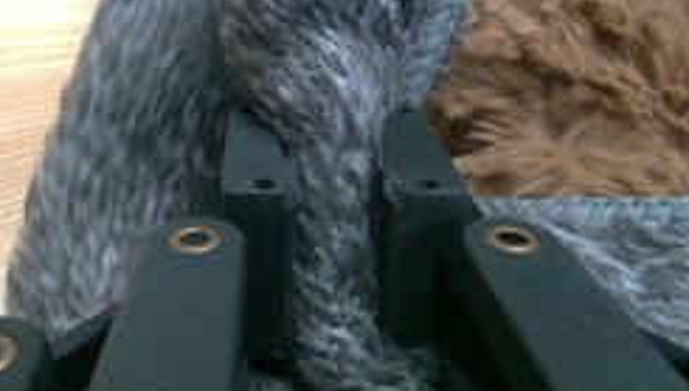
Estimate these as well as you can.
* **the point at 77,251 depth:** 11.9 centimeters
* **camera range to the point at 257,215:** 8.3 centimeters
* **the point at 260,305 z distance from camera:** 8.7 centimeters
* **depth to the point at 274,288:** 8.7 centimeters
